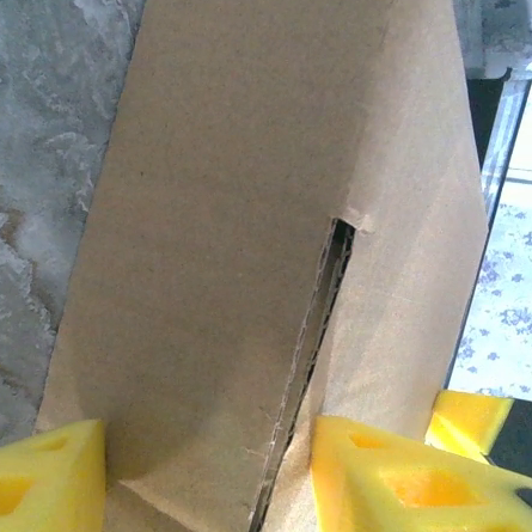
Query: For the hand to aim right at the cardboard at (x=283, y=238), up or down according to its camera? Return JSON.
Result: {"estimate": "up"}
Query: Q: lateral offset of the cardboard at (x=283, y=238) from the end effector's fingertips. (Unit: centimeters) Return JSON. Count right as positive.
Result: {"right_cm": 1.3}
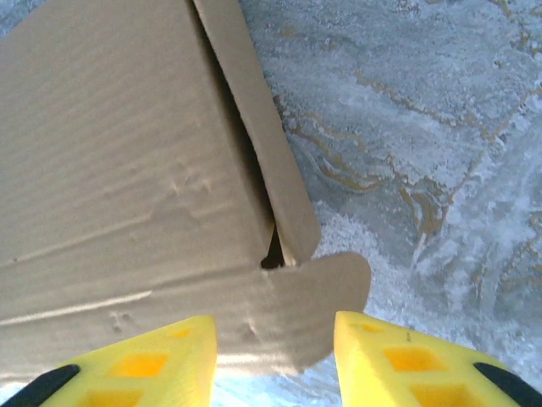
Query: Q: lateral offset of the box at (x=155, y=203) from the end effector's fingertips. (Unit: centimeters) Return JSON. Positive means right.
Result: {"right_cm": -5.9}
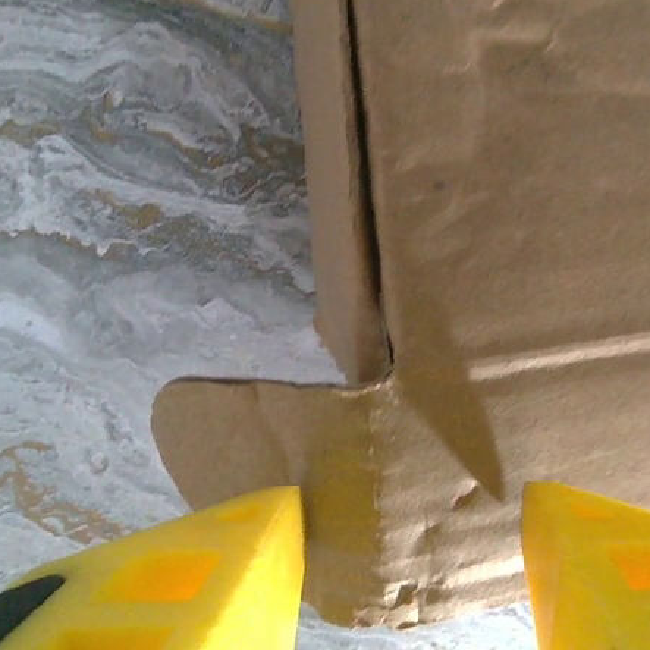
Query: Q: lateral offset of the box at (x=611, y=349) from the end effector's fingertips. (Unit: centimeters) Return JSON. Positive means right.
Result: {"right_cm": 3.5}
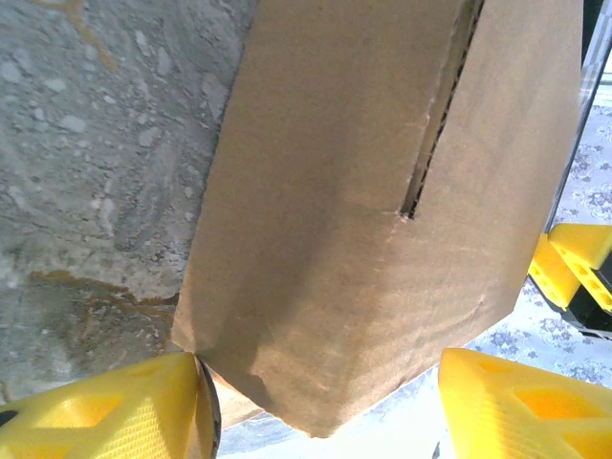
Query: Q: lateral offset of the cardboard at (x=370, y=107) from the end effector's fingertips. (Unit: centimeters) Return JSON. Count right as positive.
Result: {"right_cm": 1.0}
